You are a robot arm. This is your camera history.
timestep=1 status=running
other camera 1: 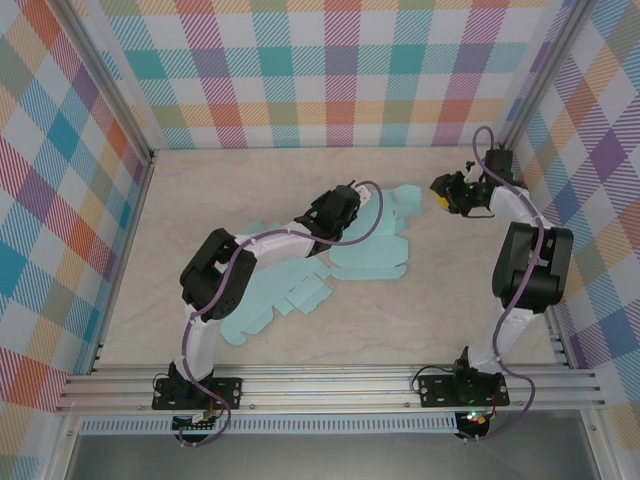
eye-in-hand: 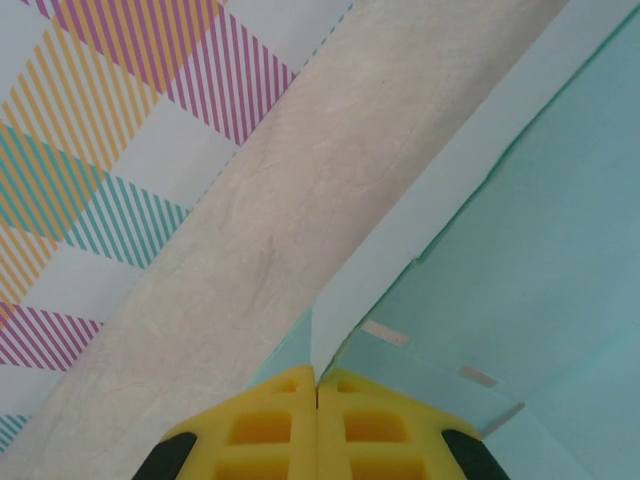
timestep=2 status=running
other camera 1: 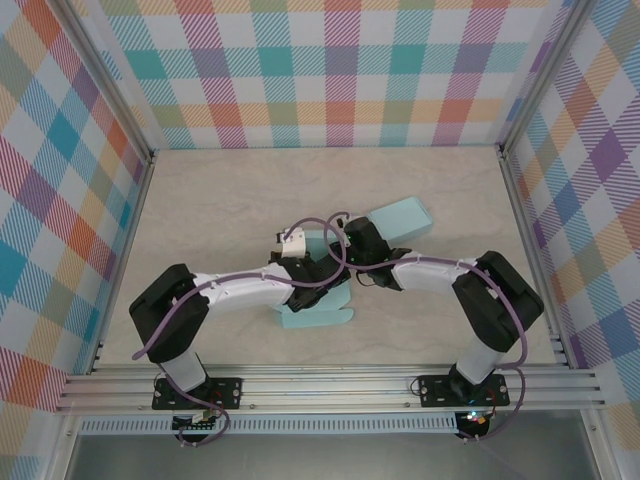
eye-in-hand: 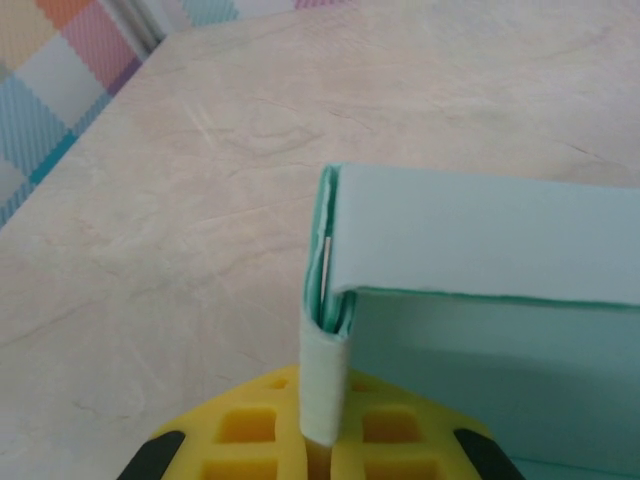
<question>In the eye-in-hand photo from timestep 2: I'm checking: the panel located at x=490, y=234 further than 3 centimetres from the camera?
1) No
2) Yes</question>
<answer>2</answer>
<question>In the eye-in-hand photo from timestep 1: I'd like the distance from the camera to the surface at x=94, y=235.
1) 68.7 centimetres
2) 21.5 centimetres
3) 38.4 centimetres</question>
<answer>3</answer>
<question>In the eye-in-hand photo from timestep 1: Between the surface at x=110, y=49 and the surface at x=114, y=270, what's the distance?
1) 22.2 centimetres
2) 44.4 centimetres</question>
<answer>1</answer>
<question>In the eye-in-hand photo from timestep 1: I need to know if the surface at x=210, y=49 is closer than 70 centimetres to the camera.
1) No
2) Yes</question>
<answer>2</answer>
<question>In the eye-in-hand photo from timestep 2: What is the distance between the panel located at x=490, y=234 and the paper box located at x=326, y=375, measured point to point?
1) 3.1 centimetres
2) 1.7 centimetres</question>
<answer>1</answer>
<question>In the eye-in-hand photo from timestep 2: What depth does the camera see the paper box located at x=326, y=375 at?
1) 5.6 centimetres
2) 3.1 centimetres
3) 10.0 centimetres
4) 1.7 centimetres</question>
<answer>1</answer>
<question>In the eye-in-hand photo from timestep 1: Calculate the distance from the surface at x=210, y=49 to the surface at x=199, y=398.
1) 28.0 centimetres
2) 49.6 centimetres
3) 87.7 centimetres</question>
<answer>1</answer>
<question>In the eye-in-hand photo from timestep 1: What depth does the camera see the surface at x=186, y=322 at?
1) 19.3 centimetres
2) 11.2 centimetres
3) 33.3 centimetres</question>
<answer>3</answer>
